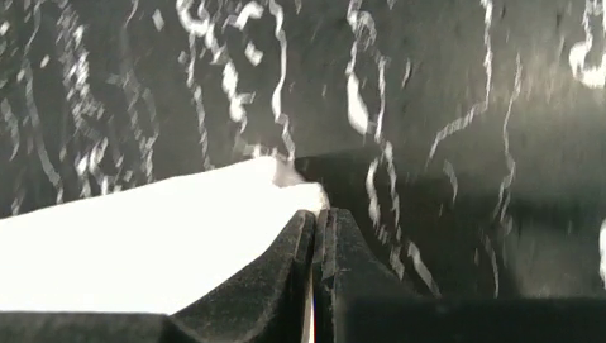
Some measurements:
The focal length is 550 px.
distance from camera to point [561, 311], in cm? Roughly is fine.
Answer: 3 centimetres
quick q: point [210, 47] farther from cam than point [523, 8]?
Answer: yes
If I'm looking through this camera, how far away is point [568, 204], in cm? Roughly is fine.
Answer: 21 centimetres
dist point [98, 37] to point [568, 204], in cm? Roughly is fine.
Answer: 28 centimetres
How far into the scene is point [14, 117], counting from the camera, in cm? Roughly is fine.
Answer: 39 centimetres
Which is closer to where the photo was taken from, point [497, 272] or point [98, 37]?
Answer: point [497, 272]
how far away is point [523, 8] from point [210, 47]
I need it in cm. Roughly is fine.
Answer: 16 centimetres
